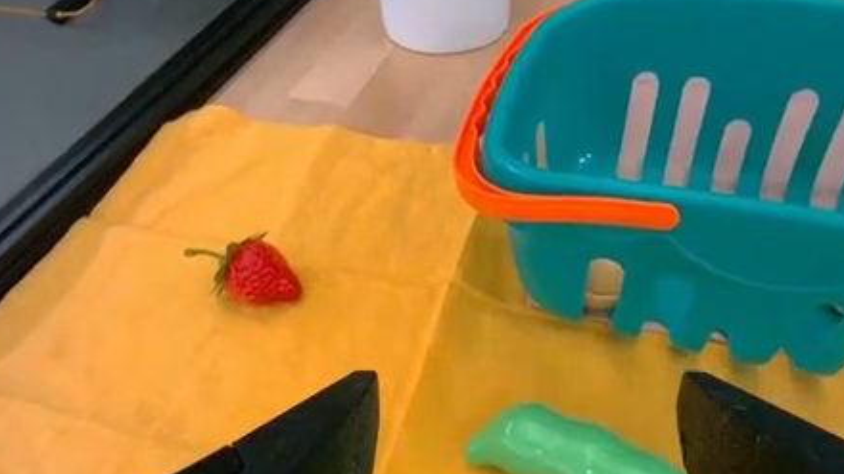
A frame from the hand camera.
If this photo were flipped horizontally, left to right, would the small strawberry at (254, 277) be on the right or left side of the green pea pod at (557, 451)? right
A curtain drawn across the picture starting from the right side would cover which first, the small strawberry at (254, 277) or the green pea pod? the green pea pod
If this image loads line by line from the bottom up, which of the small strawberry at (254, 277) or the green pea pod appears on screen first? the green pea pod
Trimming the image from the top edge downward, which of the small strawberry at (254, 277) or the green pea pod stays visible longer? the green pea pod
